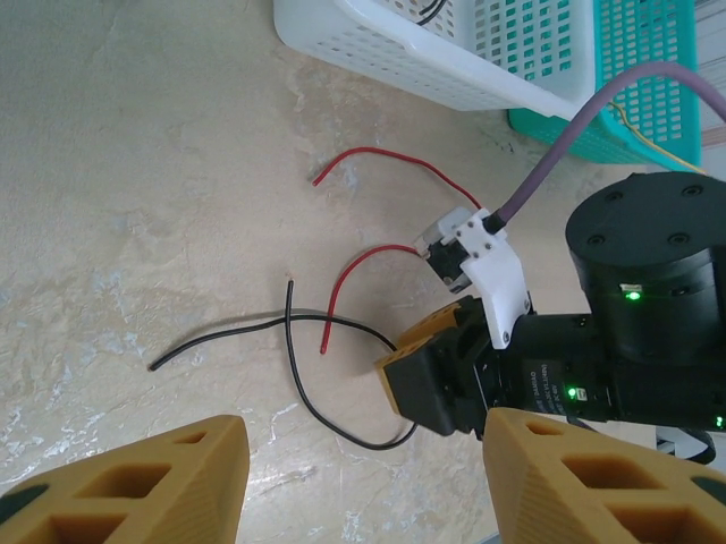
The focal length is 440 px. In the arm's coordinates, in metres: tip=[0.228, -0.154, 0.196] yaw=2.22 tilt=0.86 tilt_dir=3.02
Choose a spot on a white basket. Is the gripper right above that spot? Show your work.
White basket: pixel (470, 61)
Spot straight below the gripper: (146, 363)
Offset right in the picture ≈ 0.133 m
Offset up in the picture ≈ 0.169 m
Picture right, in the arm's axes = (cos(yaw), sin(yaw)) = (cos(2.22), sin(2.22)) = (-0.605, 0.797)
Picture up, in the arm's axes = (-sin(yaw), cos(yaw)) = (-0.797, -0.605)
Move = offset right · picture right + offset up · picture up = 0.133 · (-0.605, 0.797) + 0.169 · (-0.797, -0.605) = (-0.215, 0.004) m
Goal = tip + move = (0.228, -0.154) + (-0.215, 0.004) = (0.013, -0.150) m
Distance to move = √((-0.215)² + 0.004²) = 0.215 m
Lined up (within 0.02 m)? 0.215 ≥ 0.02, so no
